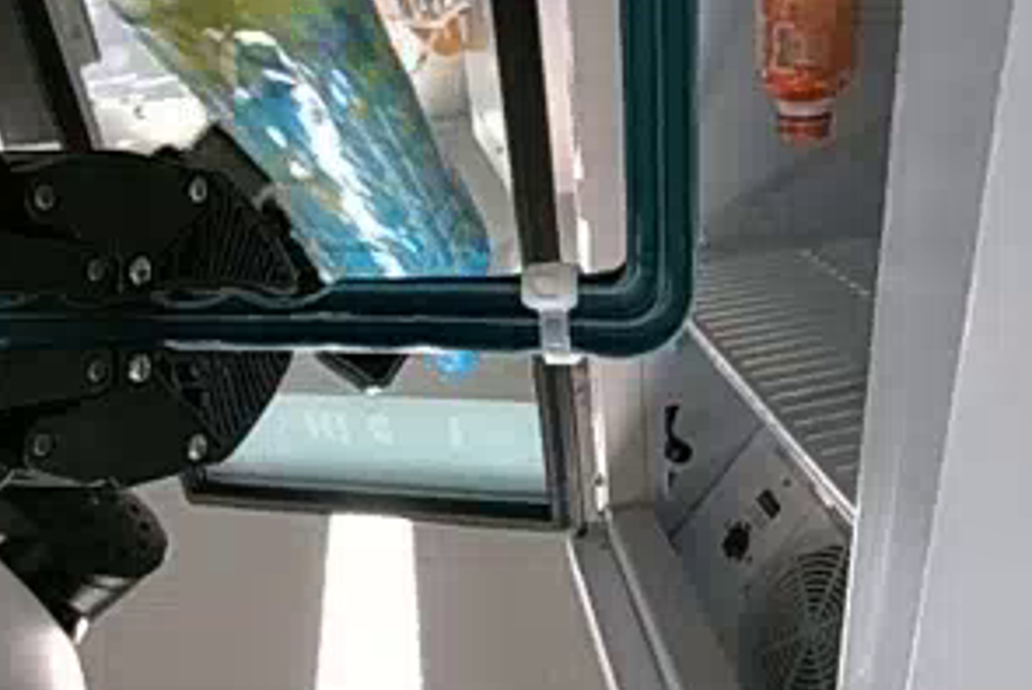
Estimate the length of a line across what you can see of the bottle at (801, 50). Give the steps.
Actual span ≈ 6.1 cm
Opposite edges: (760, 50), (855, 50)
Apparent span = 855 - 760 = 95 px
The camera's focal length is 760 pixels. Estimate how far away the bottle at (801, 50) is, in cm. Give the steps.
Distance = focal length · actual span / apparent span = 760 · 6.1 / 95 = 48.8 cm
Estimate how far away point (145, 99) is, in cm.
83.2
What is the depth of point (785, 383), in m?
0.520
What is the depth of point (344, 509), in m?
0.963
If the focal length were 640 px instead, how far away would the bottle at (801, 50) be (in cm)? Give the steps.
Distance = focal length · actual span / apparent span = 640 · 6.1 / 95 = 41.1 cm
